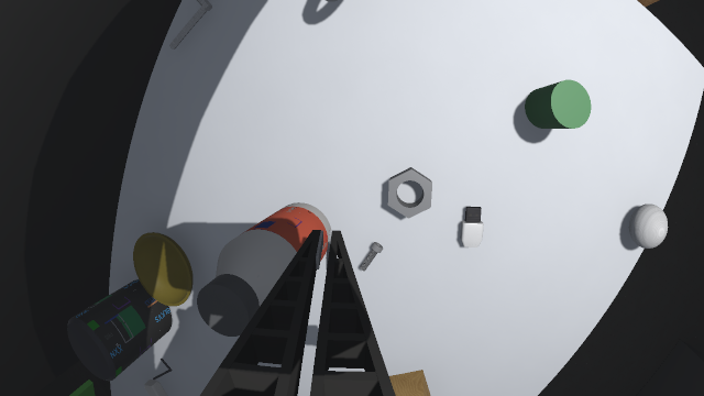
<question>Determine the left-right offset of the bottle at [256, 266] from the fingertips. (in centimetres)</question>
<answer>For the bottle at [256, 266]: 4.0 centimetres to the left.</answer>
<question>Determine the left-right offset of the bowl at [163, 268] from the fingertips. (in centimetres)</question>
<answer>For the bowl at [163, 268]: 19.3 centimetres to the left.</answer>
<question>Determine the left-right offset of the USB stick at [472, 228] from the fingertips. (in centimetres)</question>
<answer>For the USB stick at [472, 228]: 10.4 centimetres to the right.</answer>
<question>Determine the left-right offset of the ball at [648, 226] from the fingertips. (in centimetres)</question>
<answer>For the ball at [648, 226]: 25.8 centimetres to the right.</answer>
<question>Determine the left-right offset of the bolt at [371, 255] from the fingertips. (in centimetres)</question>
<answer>For the bolt at [371, 255]: 2.6 centimetres to the right.</answer>
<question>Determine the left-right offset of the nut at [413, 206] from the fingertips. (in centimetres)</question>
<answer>For the nut at [413, 206]: 5.6 centimetres to the right.</answer>
